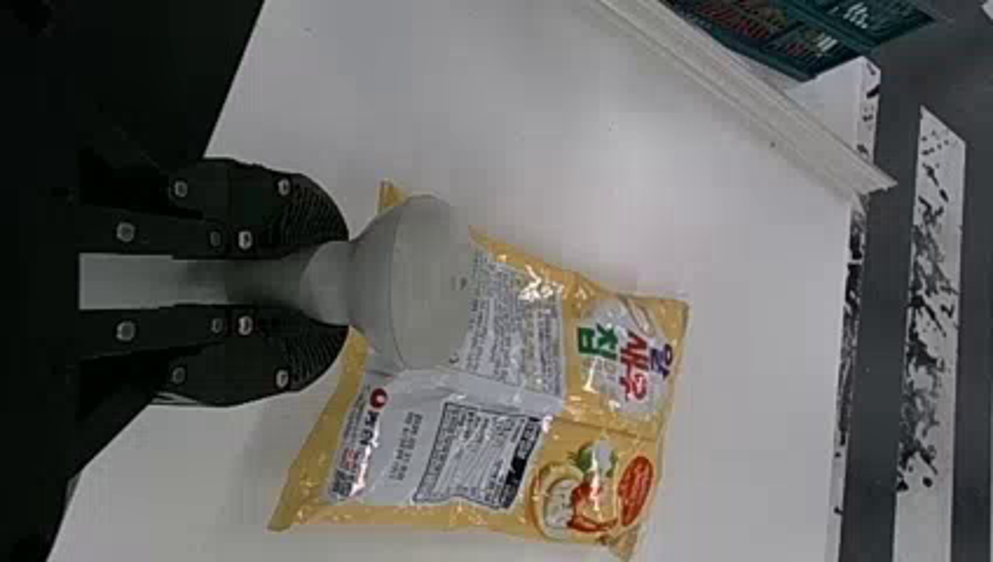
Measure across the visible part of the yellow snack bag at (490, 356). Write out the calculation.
Physical size ≈ 17.0 cm
Opposite edges: (460, 528), (510, 246)
Size in the image = sqrt((510 - 460)^2 + (528 - 246)^2) = 286 px
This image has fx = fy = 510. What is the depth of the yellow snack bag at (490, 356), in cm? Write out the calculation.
Depth = focal length * physical size / size in the image = 510 * 17.0 / 286 = 30.3 cm
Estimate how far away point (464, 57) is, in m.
0.362
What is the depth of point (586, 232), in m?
0.395
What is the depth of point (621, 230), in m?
0.411
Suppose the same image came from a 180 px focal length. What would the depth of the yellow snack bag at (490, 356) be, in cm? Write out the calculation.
Depth = focal length * physical size / size in the image = 180 * 17.0 / 286 = 10.7 cm
